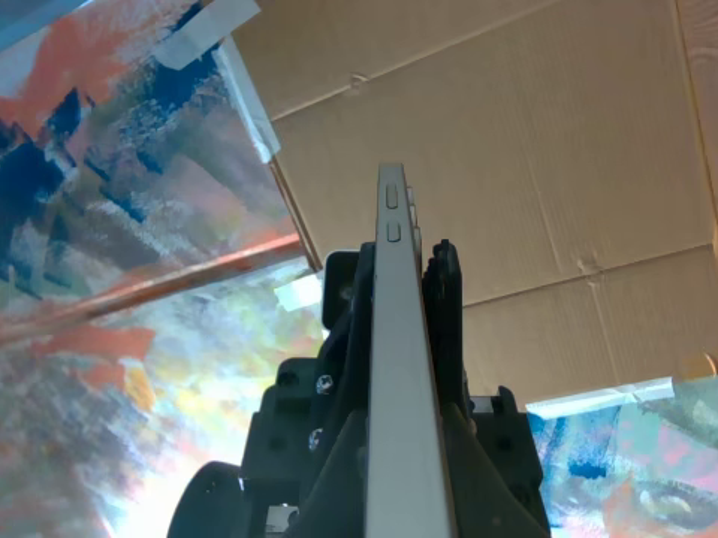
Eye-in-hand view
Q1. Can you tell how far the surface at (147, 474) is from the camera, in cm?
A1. Maybe 113.8 centimeters.

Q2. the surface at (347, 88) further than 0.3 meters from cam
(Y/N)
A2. Y

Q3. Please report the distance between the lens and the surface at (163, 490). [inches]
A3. About 44.7 inches from the camera.

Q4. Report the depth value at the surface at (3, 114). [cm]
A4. I'd say 90.3 centimeters.

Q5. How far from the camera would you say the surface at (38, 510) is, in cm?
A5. Around 129.2 centimeters.

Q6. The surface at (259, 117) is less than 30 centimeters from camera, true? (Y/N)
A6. N

